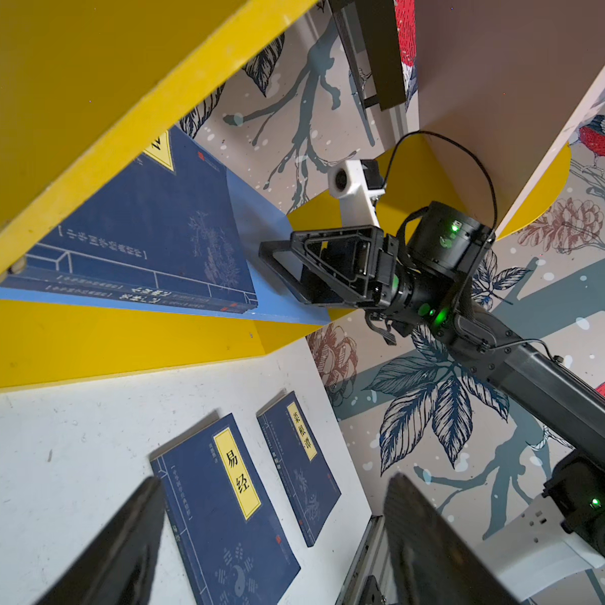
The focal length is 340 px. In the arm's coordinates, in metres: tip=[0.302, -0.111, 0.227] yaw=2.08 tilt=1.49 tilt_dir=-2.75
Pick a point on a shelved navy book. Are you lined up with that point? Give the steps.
Shelved navy book: at (236, 553)
Where the gripper would land if lowered vertically: left of the picture
Error right in the picture: about 0.241 m
Error up in the picture: about 0.101 m
Picture right, in the arm's axes = (cos(yaw), sin(yaw)) = (cos(2.08), sin(2.08)) = (-0.487, 0.873)
Picture up, in the arm's axes = (-sin(yaw), cos(yaw)) = (-0.873, -0.487)
Move = error right * picture right + error up * picture up = 0.241 * (-0.487, 0.873) + 0.101 * (-0.873, -0.487) = (-0.206, 0.161) m
Target = tip + move = (0.302, -0.111) + (-0.206, 0.161) = (0.096, 0.050) m
Length of the move = sqrt((-0.206)^2 + 0.161^2) = 0.261 m
Lined up (within 0.02 m)? 0.261 >= 0.02, so no
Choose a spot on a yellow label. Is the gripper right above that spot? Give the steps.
Yellow label: at (250, 502)
Where the gripper would land if lowered vertically: left of the picture
Error right in the picture: about 0.253 m
Error up in the picture: about 0.152 m
Picture right, in the arm's axes = (cos(yaw), sin(yaw)) = (cos(2.08), sin(2.08)) = (-0.487, 0.873)
Picture up, in the arm's axes = (-sin(yaw), cos(yaw)) = (-0.873, -0.487)
Move = error right * picture right + error up * picture up = 0.253 * (-0.487, 0.873) + 0.152 * (-0.873, -0.487) = (-0.256, 0.147) m
Target = tip + move = (0.302, -0.111) + (-0.256, 0.147) = (0.046, 0.036) m
Length of the move = sqrt((-0.256)^2 + 0.147^2) = 0.295 m
Lined up (within 0.02 m)? 0.295 >= 0.02, so no
